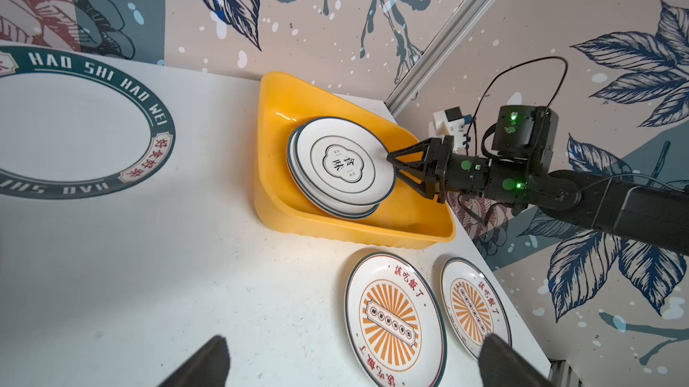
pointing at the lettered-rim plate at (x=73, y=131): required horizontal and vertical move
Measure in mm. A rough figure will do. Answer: Jog 281 millimeters left and 24 millimeters up.
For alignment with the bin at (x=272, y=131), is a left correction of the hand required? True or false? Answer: True.
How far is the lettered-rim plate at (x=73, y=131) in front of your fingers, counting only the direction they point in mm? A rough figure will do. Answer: 208 millimeters in the pointing direction.
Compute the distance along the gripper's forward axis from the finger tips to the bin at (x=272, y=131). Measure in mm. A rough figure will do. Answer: About 364 millimeters.
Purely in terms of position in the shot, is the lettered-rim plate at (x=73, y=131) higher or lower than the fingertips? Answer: The lettered-rim plate at (x=73, y=131) is higher in the shot.
